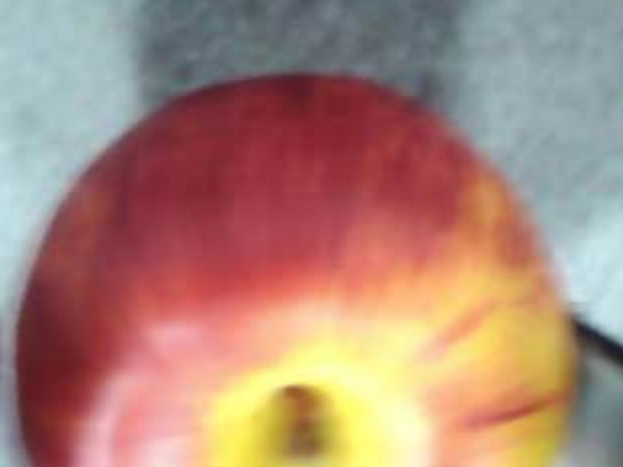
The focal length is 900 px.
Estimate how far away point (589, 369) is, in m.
0.117
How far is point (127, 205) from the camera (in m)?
0.099
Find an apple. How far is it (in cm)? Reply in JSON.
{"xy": [295, 331], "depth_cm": 9.4}
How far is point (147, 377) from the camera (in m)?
0.096
